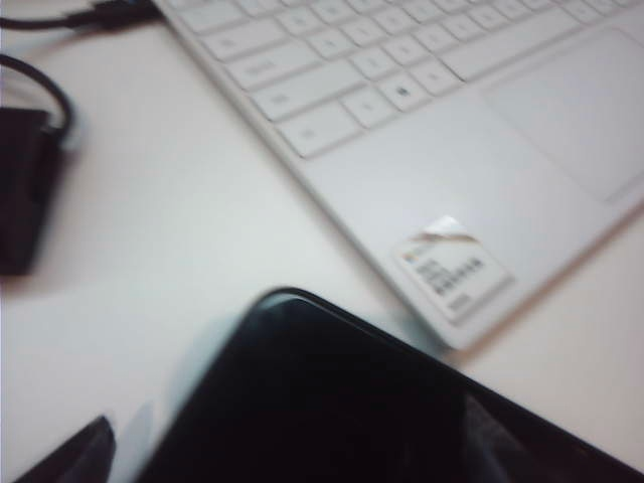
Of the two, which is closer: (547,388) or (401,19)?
(547,388)

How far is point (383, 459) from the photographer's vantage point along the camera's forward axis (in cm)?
11.9

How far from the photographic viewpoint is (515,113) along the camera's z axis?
19.8 centimetres

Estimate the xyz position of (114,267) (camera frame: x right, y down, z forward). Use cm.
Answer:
(-6.7, 0.8, 14.3)

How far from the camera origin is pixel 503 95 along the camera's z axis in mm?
203

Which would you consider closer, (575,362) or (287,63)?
(575,362)

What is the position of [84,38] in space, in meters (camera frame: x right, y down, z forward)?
(-0.102, -0.084, 0.190)

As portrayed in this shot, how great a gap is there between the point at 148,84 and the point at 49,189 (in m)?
0.060

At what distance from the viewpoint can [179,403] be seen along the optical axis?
0.126 m

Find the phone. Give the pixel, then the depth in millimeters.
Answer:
(332, 404), 124 millimeters

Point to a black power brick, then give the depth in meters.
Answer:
(22, 192), 0.131 meters

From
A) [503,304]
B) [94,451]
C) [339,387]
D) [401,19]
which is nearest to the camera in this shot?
[94,451]

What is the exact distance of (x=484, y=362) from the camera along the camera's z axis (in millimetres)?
145

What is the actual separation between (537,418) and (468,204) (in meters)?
0.075

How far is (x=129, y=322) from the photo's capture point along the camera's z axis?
13.5cm

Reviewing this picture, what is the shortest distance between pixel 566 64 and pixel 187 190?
0.187 meters

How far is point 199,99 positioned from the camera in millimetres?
183

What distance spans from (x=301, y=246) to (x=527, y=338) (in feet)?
0.266

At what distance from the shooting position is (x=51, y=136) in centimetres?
14.7
